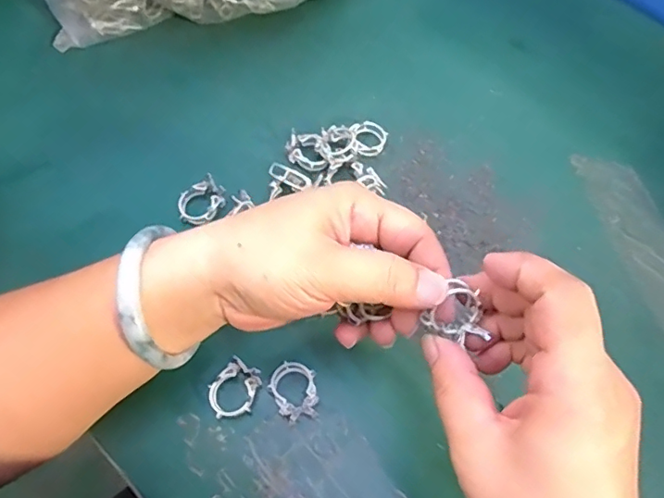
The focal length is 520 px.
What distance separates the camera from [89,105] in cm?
37.8

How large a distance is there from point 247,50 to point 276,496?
1.035 feet

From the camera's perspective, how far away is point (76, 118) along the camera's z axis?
374mm

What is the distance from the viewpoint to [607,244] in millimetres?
348

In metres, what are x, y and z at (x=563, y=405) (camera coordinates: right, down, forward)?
(0.077, 0.052, 0.174)

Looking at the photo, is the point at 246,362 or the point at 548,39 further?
the point at 548,39

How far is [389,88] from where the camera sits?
1.297ft

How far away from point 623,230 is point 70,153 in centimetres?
37.9

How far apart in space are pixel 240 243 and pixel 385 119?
20.7 cm

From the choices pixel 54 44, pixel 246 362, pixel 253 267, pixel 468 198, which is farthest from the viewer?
pixel 54 44

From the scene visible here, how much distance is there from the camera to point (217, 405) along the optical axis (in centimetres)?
28.7

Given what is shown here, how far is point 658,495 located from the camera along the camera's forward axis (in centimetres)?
30.4

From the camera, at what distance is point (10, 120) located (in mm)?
365

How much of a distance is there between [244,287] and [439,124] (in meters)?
0.23

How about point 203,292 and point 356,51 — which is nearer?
point 203,292

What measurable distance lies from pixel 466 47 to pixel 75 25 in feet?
0.98

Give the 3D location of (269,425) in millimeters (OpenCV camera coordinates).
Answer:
(-35, 99, 294)

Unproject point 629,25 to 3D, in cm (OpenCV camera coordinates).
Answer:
(24.5, -18.4, 43.2)

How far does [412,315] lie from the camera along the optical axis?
0.786 feet

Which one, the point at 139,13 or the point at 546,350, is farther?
the point at 139,13

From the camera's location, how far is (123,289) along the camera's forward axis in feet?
0.74

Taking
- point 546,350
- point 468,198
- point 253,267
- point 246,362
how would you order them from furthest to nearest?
point 468,198 > point 246,362 > point 253,267 > point 546,350

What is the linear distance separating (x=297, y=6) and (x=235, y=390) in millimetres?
301
